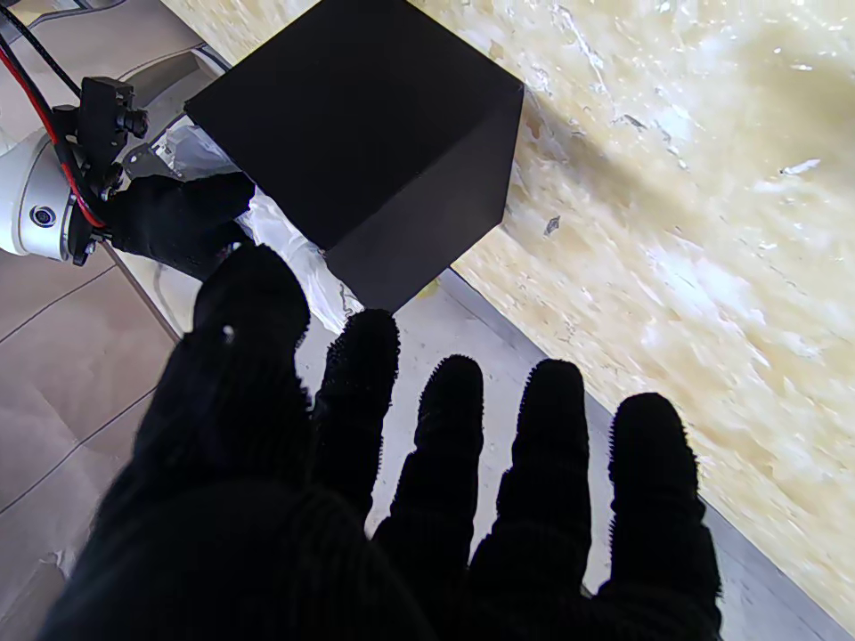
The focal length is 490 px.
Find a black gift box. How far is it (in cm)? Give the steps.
Pixel: (361, 117)
Edges: (286, 215), (468, 46)
Apparent size = √((468 − 286)² + (215 − 46)²) = 248 px
Actual size ≈ 14.4 cm
Depth = focal length × actual size ÷ apparent size = 490 × 14.4 ÷ 248 = 28.5 cm
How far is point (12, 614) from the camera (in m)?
0.502
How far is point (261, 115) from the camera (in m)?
0.286
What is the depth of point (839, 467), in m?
0.278
